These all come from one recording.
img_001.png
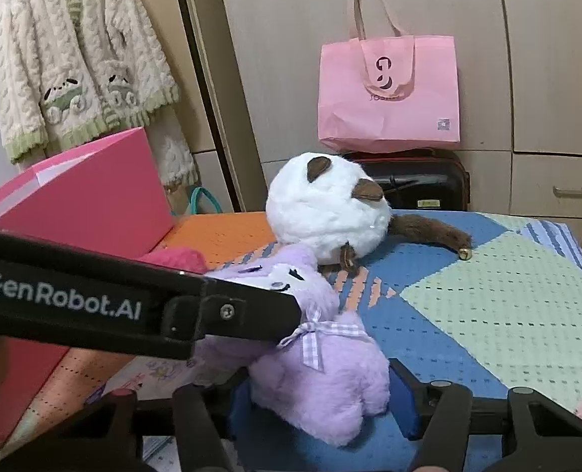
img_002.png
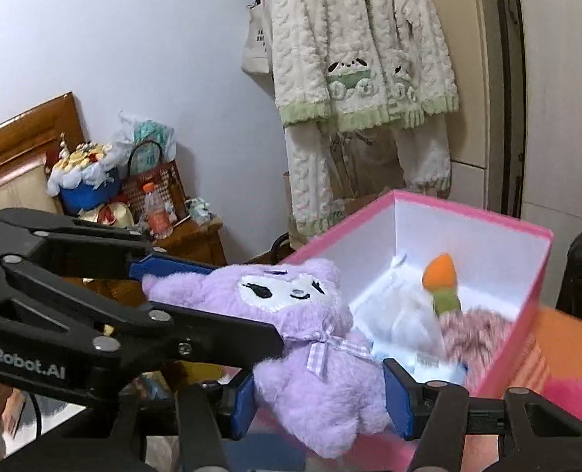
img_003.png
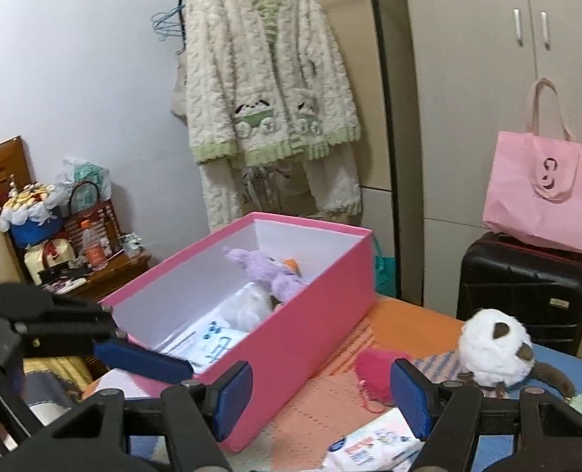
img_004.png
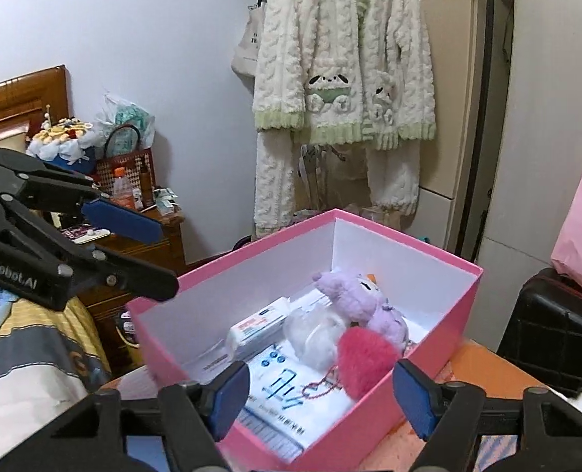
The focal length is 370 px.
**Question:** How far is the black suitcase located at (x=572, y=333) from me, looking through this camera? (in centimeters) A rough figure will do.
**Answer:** about 64 cm

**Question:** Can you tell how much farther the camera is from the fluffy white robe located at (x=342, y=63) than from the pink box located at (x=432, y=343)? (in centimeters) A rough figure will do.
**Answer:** about 63 cm

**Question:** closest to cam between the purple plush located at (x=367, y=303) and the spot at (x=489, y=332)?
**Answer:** the purple plush located at (x=367, y=303)

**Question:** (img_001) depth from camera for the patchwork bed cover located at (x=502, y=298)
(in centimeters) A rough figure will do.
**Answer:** about 19 cm

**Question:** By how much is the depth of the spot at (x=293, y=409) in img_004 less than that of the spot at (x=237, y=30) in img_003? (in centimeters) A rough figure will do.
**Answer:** 67 cm

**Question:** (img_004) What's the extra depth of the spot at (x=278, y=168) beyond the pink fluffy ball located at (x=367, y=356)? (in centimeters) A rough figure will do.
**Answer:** about 74 cm

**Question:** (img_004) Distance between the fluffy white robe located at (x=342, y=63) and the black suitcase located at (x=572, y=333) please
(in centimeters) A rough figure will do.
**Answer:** about 87 cm

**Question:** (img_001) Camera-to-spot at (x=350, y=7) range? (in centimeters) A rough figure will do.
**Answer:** about 79 cm

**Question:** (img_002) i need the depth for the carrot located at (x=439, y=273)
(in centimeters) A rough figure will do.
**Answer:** about 41 cm

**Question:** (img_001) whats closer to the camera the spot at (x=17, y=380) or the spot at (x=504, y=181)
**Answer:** the spot at (x=17, y=380)

